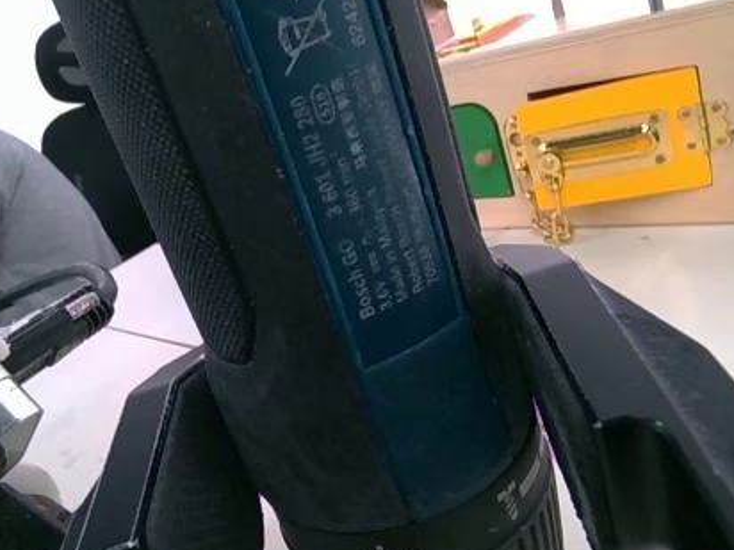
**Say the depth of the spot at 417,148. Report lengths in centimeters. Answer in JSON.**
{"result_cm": 6.7}

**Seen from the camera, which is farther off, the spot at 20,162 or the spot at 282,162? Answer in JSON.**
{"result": "spot at 20,162"}

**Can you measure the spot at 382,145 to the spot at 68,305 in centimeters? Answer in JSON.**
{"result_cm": 10.8}

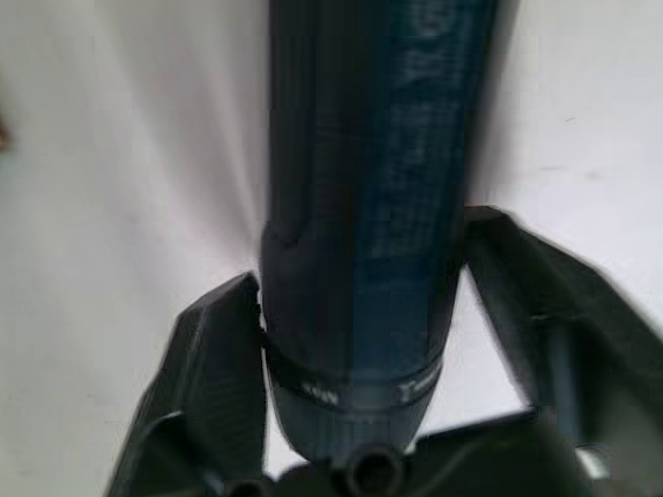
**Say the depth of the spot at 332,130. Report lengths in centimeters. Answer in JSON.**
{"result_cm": 6.5}

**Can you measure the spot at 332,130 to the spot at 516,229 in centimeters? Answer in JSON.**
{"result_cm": 4.0}

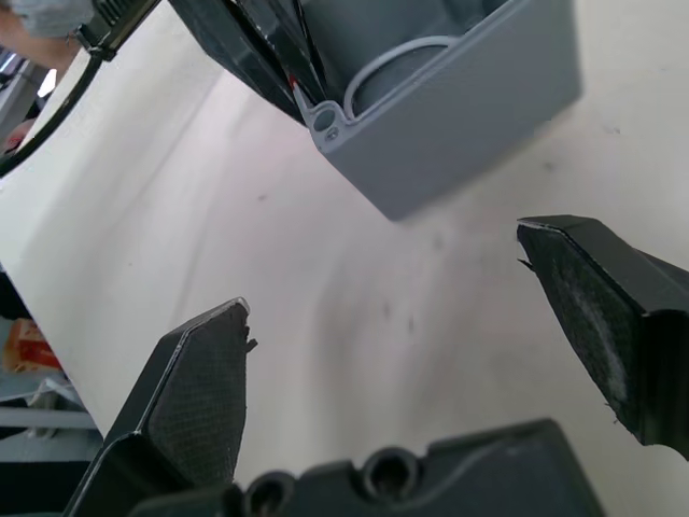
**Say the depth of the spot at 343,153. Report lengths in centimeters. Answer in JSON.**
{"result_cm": 10.0}

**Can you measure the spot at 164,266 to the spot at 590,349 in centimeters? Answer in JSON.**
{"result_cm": 19.8}

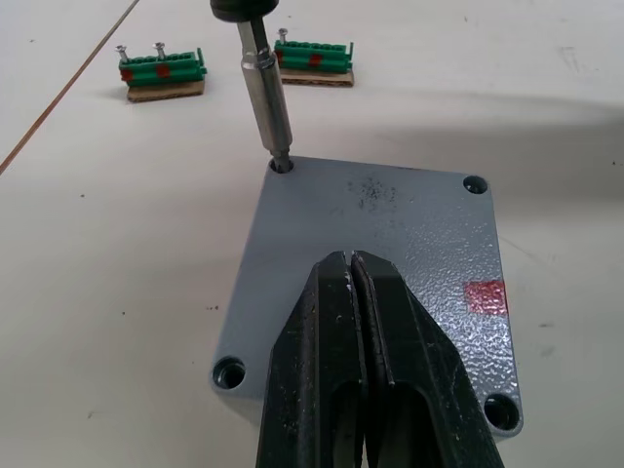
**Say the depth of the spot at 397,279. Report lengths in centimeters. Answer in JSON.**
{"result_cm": 8.5}

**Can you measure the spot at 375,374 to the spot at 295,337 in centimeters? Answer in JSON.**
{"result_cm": 1.6}

